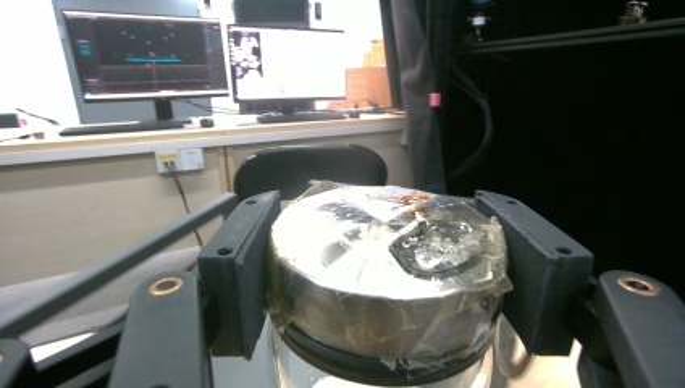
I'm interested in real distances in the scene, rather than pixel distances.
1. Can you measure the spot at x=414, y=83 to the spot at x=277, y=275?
153.2 centimeters
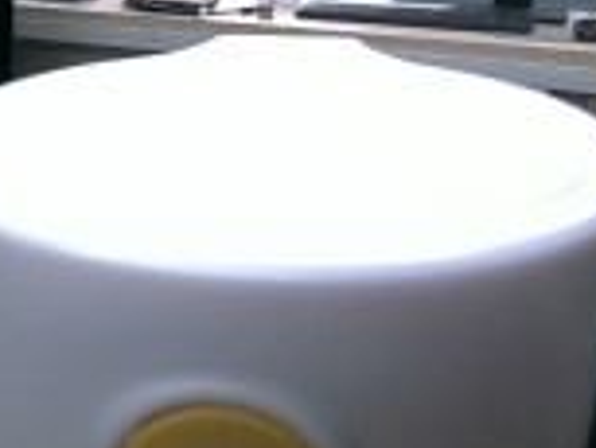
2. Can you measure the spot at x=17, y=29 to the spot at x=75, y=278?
177.7 centimeters
